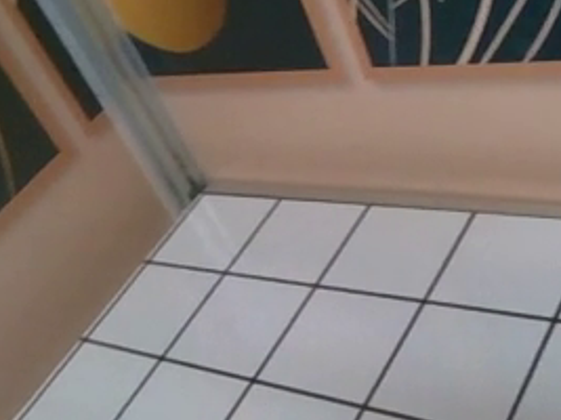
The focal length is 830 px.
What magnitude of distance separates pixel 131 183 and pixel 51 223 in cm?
10.6

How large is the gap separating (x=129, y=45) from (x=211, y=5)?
5.02 inches

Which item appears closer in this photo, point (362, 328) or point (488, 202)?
point (362, 328)

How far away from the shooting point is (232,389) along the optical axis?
0.620m

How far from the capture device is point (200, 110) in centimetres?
83.5

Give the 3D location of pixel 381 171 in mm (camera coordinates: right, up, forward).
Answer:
(91, 34, 752)

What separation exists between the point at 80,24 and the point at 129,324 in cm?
28.4

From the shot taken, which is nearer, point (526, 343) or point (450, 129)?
point (526, 343)

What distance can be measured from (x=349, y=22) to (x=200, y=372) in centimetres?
29.6

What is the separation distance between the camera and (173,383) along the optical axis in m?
0.653

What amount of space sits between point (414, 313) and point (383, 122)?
0.598 ft

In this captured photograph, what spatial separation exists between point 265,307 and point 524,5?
299mm

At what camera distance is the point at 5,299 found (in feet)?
2.488

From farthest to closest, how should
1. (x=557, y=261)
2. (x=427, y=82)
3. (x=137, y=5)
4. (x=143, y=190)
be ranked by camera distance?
(x=143, y=190)
(x=137, y=5)
(x=427, y=82)
(x=557, y=261)

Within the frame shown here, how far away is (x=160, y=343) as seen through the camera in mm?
697

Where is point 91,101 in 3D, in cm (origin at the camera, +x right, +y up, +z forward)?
(-18.4, 10.4, 83.0)

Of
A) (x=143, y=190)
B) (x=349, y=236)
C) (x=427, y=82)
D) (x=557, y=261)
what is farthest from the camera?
(x=143, y=190)

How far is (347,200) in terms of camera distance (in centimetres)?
75.2

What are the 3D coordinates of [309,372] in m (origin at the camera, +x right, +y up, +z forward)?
(0.022, -0.120, 0.603)

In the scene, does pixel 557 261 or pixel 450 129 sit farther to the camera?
pixel 450 129

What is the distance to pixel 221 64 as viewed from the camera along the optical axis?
77.2 cm

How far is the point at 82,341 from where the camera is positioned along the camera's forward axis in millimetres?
743

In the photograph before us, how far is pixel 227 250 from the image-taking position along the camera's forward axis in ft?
2.498
